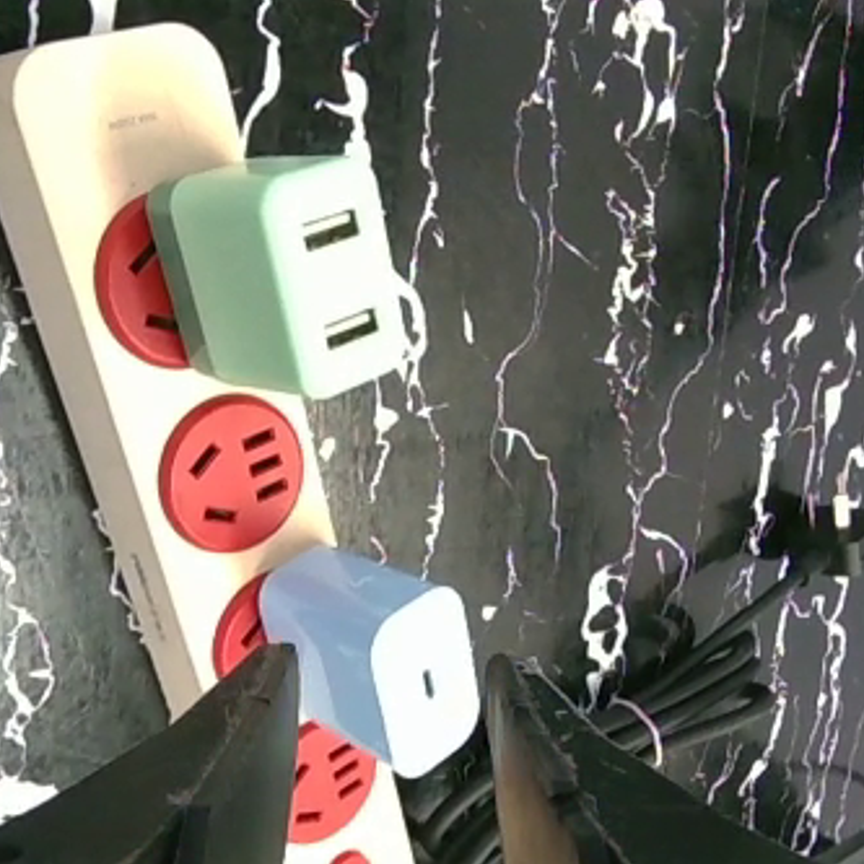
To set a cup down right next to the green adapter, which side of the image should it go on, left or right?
left

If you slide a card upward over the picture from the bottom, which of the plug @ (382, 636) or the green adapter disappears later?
the green adapter

